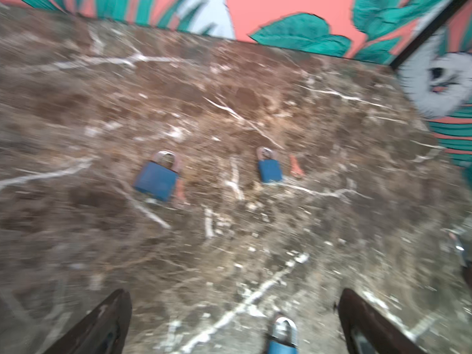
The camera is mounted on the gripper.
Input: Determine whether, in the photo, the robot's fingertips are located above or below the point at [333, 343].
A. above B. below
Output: A.
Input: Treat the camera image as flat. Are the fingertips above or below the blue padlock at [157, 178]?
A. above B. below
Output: B.
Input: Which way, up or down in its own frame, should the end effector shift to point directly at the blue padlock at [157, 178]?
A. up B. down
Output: B.
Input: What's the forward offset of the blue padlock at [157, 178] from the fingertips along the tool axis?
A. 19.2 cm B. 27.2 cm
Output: A.
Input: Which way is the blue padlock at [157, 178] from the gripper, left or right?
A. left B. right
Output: A.
